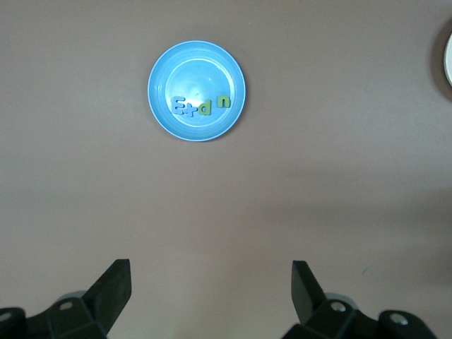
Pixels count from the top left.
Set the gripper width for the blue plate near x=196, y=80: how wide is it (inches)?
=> Roughly 7.8 inches.
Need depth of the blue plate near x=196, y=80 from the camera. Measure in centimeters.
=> The depth is 57.1 centimeters.
